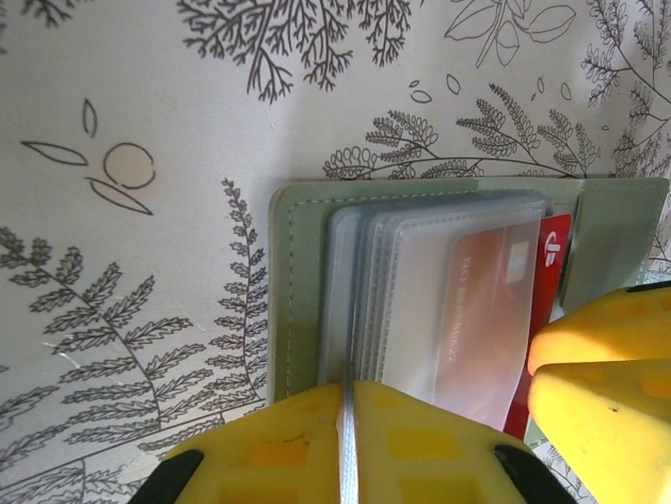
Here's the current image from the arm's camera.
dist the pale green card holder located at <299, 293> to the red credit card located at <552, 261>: 79 millimeters.
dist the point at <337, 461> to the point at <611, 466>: 66 millimeters.
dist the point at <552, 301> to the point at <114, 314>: 119 millimeters.
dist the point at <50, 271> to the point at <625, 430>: 111 millimeters.
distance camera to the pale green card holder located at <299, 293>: 85 millimeters.
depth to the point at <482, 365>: 112 millimeters.
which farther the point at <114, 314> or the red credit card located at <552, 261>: The red credit card located at <552, 261>.
